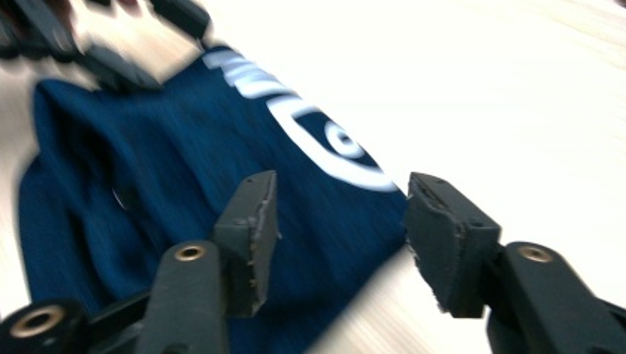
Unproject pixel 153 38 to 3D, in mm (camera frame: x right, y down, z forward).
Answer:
(-157, -136, 317)

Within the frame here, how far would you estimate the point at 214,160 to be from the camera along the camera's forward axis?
199 mm

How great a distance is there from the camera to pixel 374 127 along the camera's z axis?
0.759ft

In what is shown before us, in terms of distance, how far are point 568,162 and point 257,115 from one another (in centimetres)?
20.1

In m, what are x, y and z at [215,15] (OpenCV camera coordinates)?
(-0.099, -0.164, 0.330)

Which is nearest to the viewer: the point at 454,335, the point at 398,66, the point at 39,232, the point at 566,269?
the point at 566,269

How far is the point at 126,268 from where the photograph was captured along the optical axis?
176mm

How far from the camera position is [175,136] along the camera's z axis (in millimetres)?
205

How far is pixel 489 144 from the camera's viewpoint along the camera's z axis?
216 mm

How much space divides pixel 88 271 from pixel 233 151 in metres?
0.104

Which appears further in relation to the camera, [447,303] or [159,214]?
[159,214]

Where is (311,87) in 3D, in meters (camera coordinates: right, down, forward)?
(-0.001, -0.071, 0.259)

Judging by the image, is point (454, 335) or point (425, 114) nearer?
point (454, 335)

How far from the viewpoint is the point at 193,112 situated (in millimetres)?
218

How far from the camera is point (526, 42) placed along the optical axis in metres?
0.270

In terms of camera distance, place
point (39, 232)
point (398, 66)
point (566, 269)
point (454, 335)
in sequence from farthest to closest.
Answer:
point (398, 66), point (39, 232), point (454, 335), point (566, 269)

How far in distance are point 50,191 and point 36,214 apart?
15 mm

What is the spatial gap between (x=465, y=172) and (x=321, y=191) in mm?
94

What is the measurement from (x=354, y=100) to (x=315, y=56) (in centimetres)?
6.4

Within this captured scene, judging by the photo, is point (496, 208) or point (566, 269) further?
point (496, 208)

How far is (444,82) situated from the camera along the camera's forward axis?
9.87 inches

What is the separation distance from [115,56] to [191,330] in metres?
0.185

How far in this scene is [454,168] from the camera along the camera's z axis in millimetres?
208
